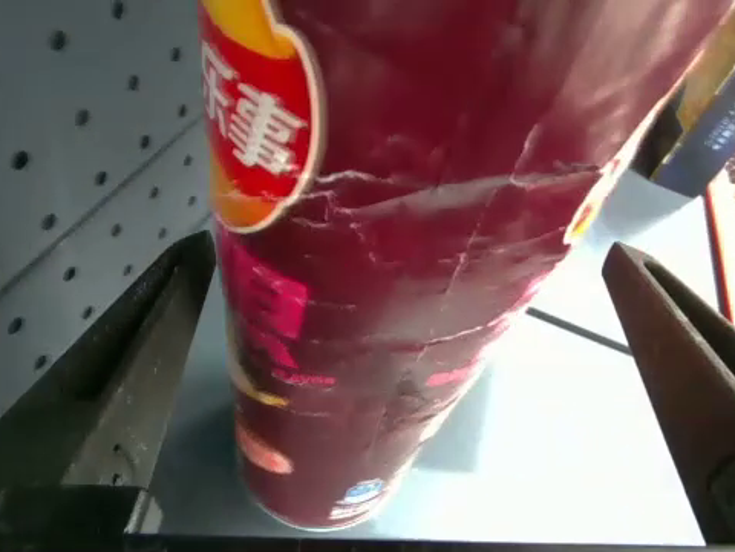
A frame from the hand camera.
The range from the camera to the can at (385, 353) is 93 millimeters.
For the point at (60, 134) versus the point at (146, 381), the deeper object is the point at (60, 134).
The scene depth at the point at (244, 175) is 74 millimeters.
Between the point at (135, 160) and the point at (706, 146), the greater distance from the camera belongs to the point at (706, 146).
